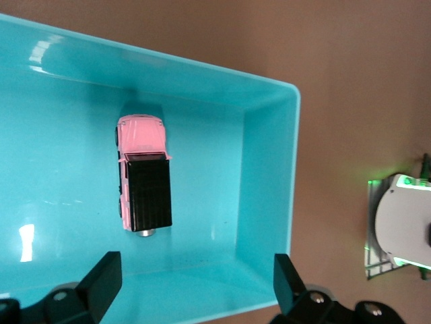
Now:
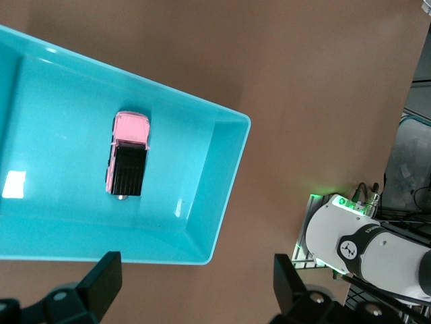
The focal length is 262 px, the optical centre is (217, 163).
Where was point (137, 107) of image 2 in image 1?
[143, 108]
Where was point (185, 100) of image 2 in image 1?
[207, 82]
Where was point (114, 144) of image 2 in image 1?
[122, 160]
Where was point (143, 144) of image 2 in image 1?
[162, 154]
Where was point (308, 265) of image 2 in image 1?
[384, 269]
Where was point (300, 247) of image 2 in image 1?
[370, 248]
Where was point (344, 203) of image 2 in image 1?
[411, 183]
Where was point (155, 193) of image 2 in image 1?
[188, 218]
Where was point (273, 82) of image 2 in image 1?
[300, 51]
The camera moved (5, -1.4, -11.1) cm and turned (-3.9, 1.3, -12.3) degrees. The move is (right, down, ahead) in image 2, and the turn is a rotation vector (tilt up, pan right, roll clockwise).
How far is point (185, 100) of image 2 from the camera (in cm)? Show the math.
In image 1: (207, 82)
Lens distortion: small
Corrected for the turn = (207, 82) rotated by (3.9, -1.3, 12.3) degrees = (221, 61)
Parallax in y = 61 − 100 = -39 px
Pixels from centre = 61 − 163 = -102 px
Depth = (focal length × move down − pixels from centre × move ahead) ÷ parallax = (262 × (-1.4) − (-102) × (-11.1)) ÷ (-39) = (-366.8 − 1132.2) ÷ (-39) = -1499 ÷ (-39) = 38.4 cm
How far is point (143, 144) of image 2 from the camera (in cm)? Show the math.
In image 1: (162, 154)
Lens distortion: small
Corrected for the turn = (162, 154) rotated by (3.9, -1.3, 12.3) degrees = (161, 124)
Parallax in y = 124 − 144 = -20 px
Pixels from centre = 124 − 163 = -39 px
Depth = (focal length × move down − pixels from centre × move ahead) ÷ parallax = (262 × (-1.4) − (-39) × (-11.1)) ÷ (-20) = (-366.8 − 432.9) ÷ (-20) = -799.7 ÷ (-20) = 40.0 cm
